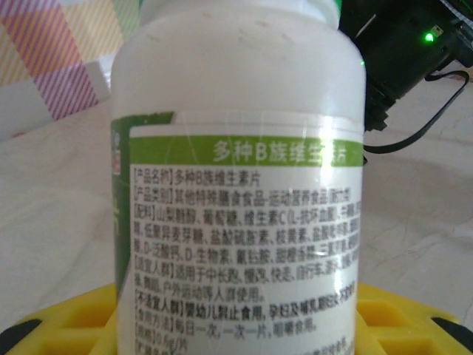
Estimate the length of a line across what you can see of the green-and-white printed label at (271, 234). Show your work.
Real size ≈ 4.3 cm
Endpoints: (128, 234), (359, 234)
Size in pixels = 359 - 128 = 231 px
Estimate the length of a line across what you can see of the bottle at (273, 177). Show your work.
Real size ≈ 4.7 cm
Endpoints: (113, 177), (361, 177)
Size in pixels = 361 - 113 = 248 px
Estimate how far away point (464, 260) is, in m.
0.254
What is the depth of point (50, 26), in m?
0.463
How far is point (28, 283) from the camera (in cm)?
26.6
